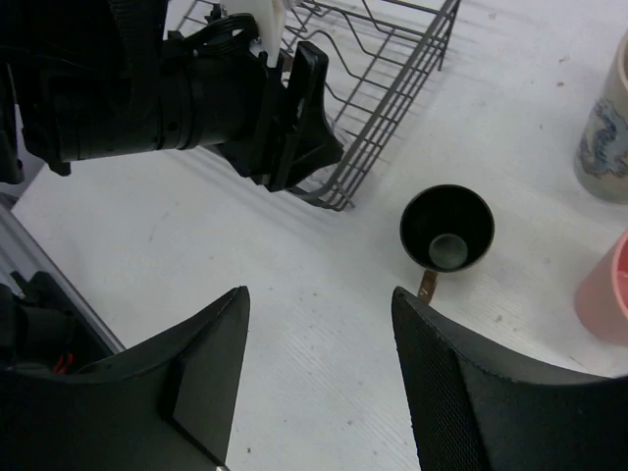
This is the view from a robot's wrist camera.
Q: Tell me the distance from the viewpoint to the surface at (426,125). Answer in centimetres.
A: 39.4cm
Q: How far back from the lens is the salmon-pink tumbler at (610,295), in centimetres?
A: 21.1cm
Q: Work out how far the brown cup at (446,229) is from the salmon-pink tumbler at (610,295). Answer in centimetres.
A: 15.1cm
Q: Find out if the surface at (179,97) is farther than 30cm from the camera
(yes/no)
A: No
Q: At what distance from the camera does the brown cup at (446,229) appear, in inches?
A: 13.7in
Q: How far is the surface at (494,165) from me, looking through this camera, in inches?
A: 14.3in
